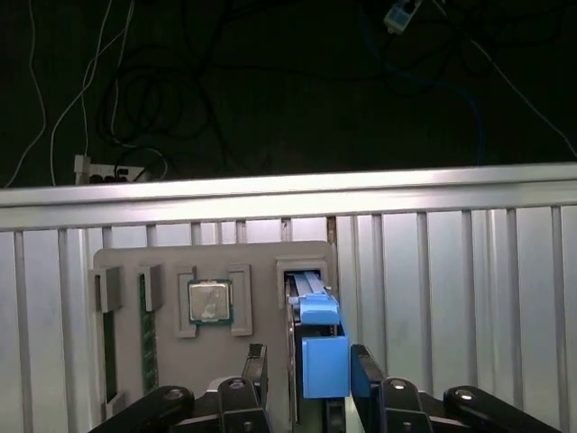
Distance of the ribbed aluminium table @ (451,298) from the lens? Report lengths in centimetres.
Roughly 31.2 centimetres from the viewpoint.

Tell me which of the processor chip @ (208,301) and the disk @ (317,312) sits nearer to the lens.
The disk is nearer.

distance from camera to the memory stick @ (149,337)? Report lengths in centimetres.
Estimated at 29.1 centimetres.

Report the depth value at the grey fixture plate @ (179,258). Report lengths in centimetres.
I'd say 30.4 centimetres.

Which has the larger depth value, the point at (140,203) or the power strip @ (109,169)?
The power strip @ (109,169) is the more distant one.

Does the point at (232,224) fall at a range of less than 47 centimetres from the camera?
yes

